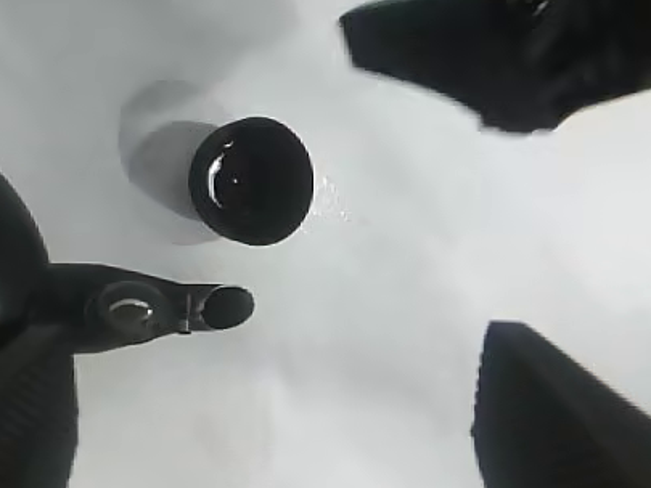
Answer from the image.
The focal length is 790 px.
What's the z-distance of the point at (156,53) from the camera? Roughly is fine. 321 millimeters
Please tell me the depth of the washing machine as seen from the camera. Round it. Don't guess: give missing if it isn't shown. missing
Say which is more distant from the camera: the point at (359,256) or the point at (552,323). the point at (552,323)
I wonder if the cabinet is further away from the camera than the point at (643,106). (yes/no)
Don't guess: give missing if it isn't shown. missing
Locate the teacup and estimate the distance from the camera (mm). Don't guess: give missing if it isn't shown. (251,178), 333 millimeters
